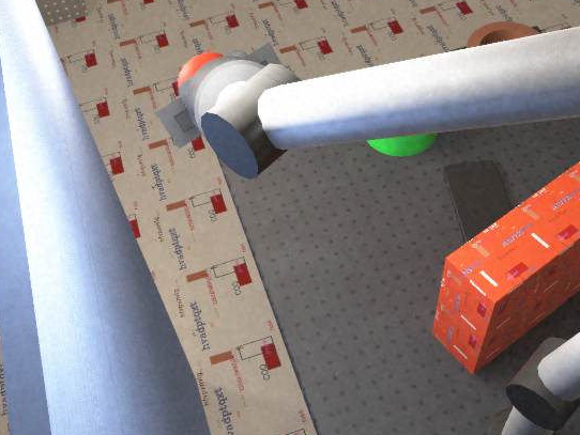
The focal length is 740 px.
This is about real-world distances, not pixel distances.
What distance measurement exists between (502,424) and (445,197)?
1.031 ft

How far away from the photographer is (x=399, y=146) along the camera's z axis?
974 mm

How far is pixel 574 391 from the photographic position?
563mm

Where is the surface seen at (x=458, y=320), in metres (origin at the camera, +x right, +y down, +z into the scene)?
(0.172, 0.105, 0.756)

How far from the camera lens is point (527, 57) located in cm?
33.3

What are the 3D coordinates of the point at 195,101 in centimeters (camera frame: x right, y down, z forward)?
(-6.9, -8.5, 53.7)

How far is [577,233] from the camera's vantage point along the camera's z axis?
710 mm

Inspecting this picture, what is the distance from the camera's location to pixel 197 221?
6.433 ft

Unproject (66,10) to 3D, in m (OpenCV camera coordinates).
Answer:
(-0.748, -0.696, 2.461)

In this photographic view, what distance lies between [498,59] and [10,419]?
0.963 feet

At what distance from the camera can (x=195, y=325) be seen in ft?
5.833

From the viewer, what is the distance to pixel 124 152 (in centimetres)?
212.6

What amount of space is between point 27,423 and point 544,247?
0.509m

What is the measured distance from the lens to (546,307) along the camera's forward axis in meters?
0.805

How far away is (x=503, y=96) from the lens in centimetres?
34.2
